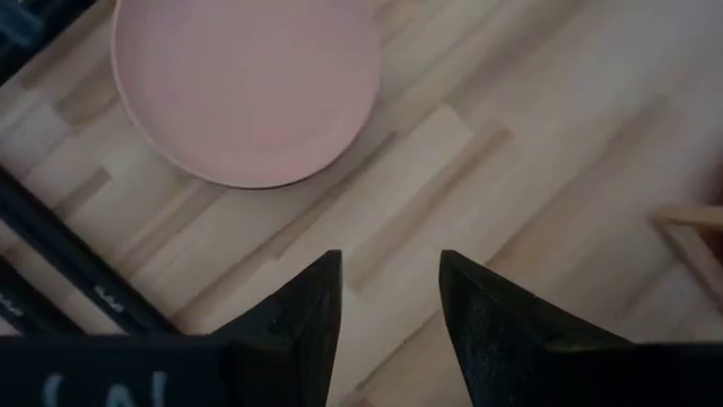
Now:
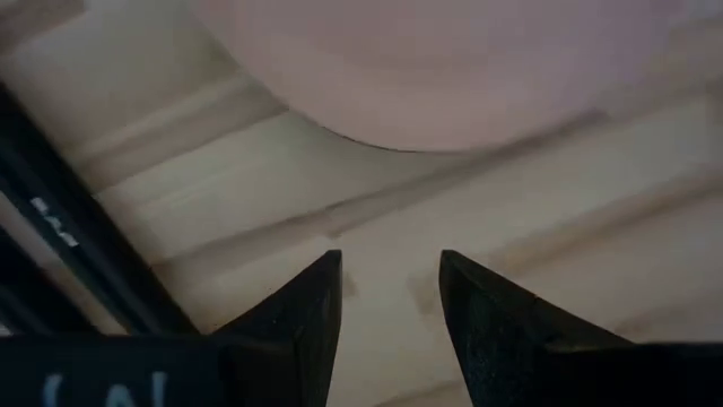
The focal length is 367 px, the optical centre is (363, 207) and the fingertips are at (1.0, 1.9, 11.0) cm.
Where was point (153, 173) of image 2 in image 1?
[159, 255]
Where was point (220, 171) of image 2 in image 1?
[197, 240]
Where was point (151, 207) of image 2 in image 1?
[162, 278]
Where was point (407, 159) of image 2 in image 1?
[300, 196]
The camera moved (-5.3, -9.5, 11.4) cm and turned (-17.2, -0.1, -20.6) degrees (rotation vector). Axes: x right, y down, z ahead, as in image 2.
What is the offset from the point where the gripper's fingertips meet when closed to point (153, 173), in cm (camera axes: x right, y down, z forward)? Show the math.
Match in image 1: (159, 255)
Lens distortion: small
Without the rotation = (159, 255) rotated by (17.2, 0.1, 20.6) degrees = (169, 68)
Parallax in y = 68 - 173 = -105 px
Pixels from centre = 68 - 207 = -139 px
Depth = (focal length × move down - pixels from centre × move ahead) / parallax = (367 × (-9.5) - (-139) × 11.4) / (-105) = (-3486.5 - (-1584.6)) / (-105) = -1901.9 / (-105) = 18.1 cm
Right of the camera = (x - centre x) × depth / focal length = (153 - 363) × 18.1 / 367 = -10.4 cm
Down from the camera = (y - centre y) × depth / focal length = (173 - 207) × 18.1 / 367 = -1.7 cm
From the fingertips = (right, down, depth) - fingertips = (-10.4, -1.7, 18.1) - (1.0, 1.9, 11.0) = (-11.4, -3.6, 7.1) cm
Between the fingers? no
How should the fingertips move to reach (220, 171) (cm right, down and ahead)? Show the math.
Match in image 1: (197, 240)
Lens distortion: small
Without the rotation = (197, 240) rotated by (17.2, 0.1, 20.6) degrees = (210, 67)
Parallax in y = 67 - 171 = -104 px
Pixels from centre = 67 - 207 = -140 px
Depth = (focal length × move down - pixels from centre × move ahead) / parallax = (367 × (-9.5) - (-140) × 11.4) / (-104) = (-3486.5 - (-1596)) / (-104) = -1890.5 / (-104) = 18.2 cm
Right of the camera = (x - centre x) × depth / focal length = (220 - 363) × 18.2 / 367 = -7.1 cm
Down from the camera = (y - centre y) × depth / focal length = (171 - 207) × 18.2 / 367 = -1.8 cm
From the fingertips = (right, down, depth) - fingertips = (-7.1, -1.8, 18.2) - (1.0, 1.9, 11.0) = (-8.1, -3.7, 7.2) cm
Between the fingers? no
